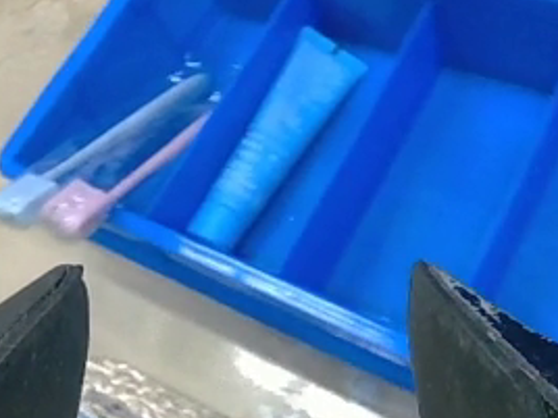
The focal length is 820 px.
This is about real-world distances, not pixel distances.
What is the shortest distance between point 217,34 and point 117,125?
0.333ft

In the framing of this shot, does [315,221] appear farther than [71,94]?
No

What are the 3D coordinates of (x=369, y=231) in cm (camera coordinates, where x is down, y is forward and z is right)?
(1.2, 44.9, 4.9)

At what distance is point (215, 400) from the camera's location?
1.420ft

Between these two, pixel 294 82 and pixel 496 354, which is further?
pixel 294 82

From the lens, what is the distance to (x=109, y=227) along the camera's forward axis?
15.99 inches

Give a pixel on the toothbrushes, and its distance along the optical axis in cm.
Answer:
(75,209), 38.0 cm

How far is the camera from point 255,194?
1.494 feet

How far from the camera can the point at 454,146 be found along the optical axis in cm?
45.8

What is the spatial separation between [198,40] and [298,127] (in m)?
0.117

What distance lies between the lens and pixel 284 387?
42.6 cm

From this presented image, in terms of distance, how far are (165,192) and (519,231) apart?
18.2cm

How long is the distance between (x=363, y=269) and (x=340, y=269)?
0.041 ft

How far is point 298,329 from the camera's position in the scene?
0.417 meters

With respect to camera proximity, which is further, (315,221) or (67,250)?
(67,250)

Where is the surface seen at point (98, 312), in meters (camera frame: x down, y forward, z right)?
(0.061, 0.478, -0.105)

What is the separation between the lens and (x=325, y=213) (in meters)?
0.412

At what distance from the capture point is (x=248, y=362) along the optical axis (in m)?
0.438
